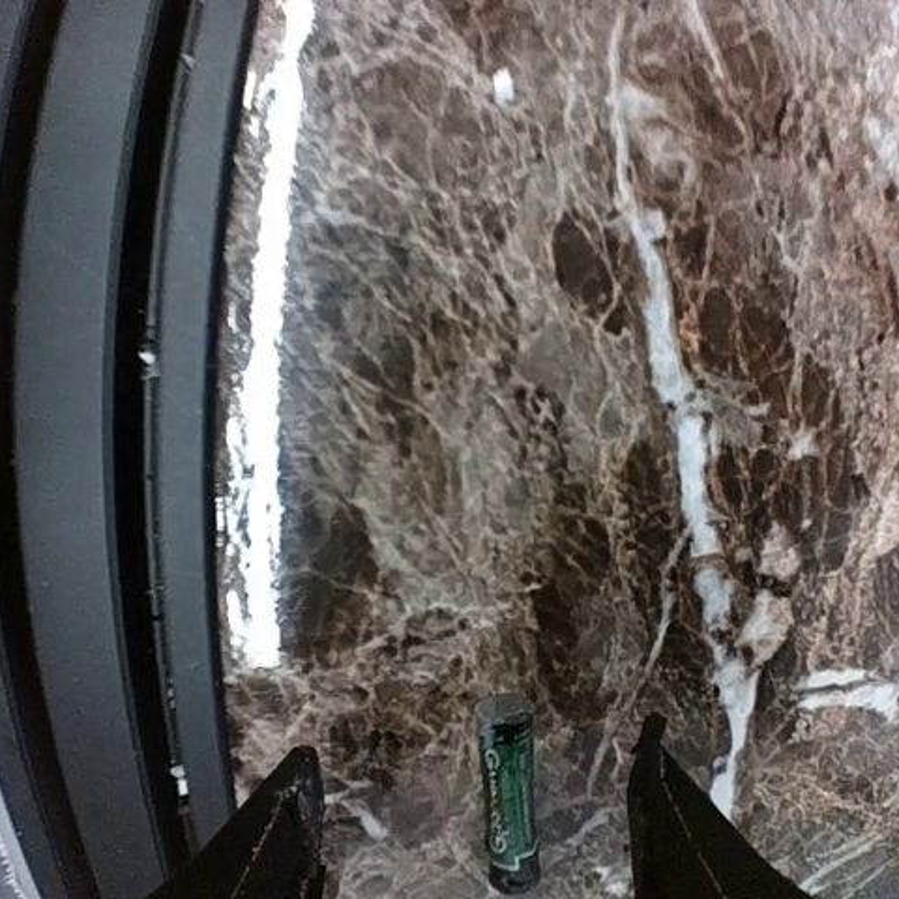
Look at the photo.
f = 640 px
What lateral offset separates the green battery near 504,716 from the gripper's fingertips? In centimetres, please.
Answer: Estimate: 0.5 cm to the right.
Along the approach direction, how far must the gripper still advance to reach the green battery near 504,716? In centimetres, please.
Answer: About 1.3 cm along the axis.
